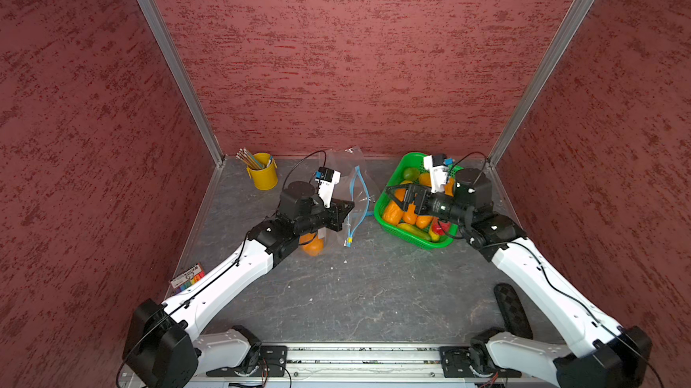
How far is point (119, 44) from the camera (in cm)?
70.2
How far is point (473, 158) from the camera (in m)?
1.246
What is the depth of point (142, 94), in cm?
79.3
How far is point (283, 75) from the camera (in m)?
0.965
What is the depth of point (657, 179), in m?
0.616
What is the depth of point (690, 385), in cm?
56.0
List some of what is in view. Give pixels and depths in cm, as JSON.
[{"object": "sticks in yellow cup", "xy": [242, 154], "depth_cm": 99.8}]
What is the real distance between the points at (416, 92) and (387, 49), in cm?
19.3
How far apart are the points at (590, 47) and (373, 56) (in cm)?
59.6
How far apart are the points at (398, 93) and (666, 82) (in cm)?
64.3
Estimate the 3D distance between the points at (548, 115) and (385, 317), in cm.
83.5
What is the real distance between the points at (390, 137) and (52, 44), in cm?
97.5
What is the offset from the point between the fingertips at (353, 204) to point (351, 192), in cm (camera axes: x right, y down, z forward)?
-0.5, -3.3, 0.9
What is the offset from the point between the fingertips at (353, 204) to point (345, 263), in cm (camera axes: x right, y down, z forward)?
-2.1, 20.3, 17.6
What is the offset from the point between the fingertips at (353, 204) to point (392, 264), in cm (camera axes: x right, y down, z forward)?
13.3, 20.6, 17.8
